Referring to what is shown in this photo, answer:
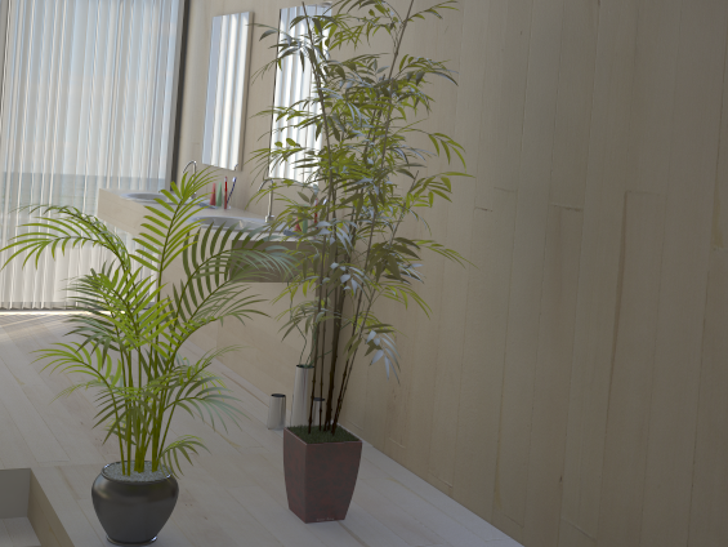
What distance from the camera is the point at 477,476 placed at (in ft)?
13.2

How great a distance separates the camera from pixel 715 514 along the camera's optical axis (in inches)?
119

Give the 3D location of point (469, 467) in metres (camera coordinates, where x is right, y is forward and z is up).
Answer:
(0.37, 4.08, -0.67)

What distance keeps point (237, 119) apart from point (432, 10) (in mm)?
2605

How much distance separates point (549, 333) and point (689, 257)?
2.24 feet

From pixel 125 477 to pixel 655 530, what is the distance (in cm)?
152

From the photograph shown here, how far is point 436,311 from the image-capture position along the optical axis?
14.1ft

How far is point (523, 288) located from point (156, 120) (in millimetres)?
3899

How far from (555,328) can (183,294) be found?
1.17 meters

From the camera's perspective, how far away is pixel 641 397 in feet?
10.7

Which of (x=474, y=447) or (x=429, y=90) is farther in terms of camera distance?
(x=429, y=90)

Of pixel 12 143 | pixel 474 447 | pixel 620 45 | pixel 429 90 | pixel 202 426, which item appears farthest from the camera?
pixel 12 143

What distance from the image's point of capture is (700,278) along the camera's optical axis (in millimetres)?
3041

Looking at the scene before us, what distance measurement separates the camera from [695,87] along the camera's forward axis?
304 centimetres

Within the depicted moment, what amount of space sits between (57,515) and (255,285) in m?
2.05

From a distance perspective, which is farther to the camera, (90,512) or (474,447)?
(474,447)

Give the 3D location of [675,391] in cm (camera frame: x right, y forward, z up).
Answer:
(84, 313, -31)

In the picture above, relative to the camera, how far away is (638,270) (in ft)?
10.7

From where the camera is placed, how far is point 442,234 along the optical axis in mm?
4249

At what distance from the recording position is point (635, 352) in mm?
3279

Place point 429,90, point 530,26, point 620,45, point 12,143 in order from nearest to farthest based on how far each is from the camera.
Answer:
1. point 620,45
2. point 530,26
3. point 429,90
4. point 12,143

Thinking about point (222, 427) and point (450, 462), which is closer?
point (450, 462)

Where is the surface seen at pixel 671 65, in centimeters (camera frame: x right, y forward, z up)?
(86, 312, 58)
